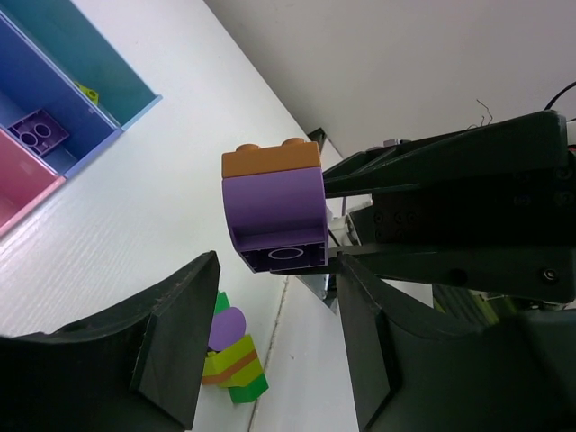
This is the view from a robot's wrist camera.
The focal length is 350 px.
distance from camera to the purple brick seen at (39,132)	31.4 centimetres
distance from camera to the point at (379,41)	67.0 centimetres
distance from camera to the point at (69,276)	31.0 centimetres
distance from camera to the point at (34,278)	28.9 centimetres
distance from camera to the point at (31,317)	27.9 centimetres
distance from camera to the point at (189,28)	57.0 centimetres
